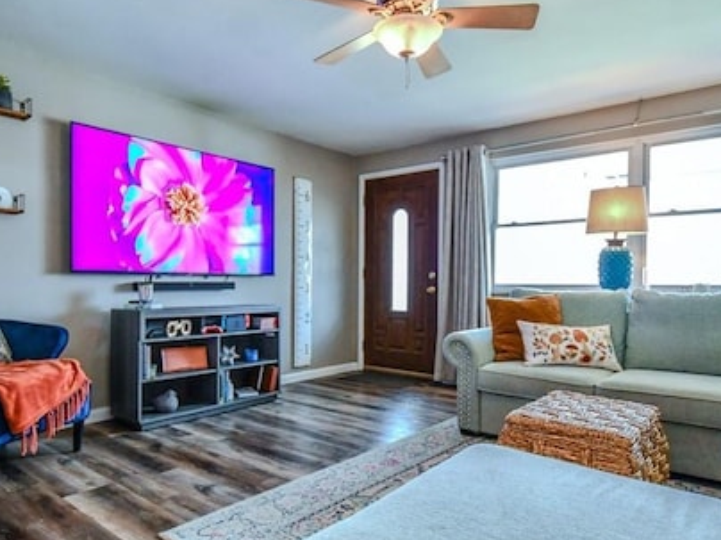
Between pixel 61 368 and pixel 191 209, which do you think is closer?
pixel 61 368

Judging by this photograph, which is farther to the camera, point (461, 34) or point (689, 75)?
point (689, 75)

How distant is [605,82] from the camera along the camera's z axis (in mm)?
3593

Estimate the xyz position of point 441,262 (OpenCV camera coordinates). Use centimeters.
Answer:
(78, -7, 480)

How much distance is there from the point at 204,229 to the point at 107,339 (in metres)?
1.10

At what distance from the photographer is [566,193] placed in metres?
4.39

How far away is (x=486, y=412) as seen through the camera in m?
3.09

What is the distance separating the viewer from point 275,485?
237cm

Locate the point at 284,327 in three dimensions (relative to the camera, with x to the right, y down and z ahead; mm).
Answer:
(-732, 556, 4841)

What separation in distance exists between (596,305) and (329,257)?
283 centimetres

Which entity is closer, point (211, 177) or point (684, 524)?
point (684, 524)

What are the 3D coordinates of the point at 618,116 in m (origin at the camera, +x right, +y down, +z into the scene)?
(2.08, -1.24, 4.01)

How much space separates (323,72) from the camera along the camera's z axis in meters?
3.43

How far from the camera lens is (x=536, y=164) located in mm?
4576

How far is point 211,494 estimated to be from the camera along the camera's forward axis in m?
2.27

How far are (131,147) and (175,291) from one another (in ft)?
3.66

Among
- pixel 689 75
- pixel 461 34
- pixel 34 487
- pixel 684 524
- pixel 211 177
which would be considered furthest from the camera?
pixel 211 177

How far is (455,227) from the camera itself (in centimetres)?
471

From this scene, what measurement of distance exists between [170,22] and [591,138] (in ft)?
10.7

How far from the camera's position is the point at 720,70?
3.36 meters

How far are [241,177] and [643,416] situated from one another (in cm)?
349

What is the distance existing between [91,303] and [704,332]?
3.91 meters

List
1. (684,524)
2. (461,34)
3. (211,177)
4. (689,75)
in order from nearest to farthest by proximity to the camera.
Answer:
(684,524) < (461,34) < (689,75) < (211,177)
